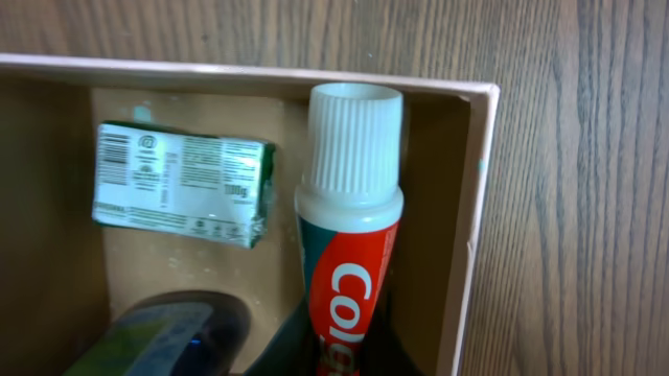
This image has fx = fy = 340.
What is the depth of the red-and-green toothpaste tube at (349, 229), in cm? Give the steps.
Physical span ≈ 1.8 cm
Edges: (300, 229), (395, 229)
Span in pixels = 395 - 300 = 95 px
Distance from the camera = focal length · physical span / span in pixels = 340 · 1.8 / 95 = 6.4 cm
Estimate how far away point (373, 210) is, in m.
0.06
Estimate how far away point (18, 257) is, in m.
0.14
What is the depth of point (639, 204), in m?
0.20
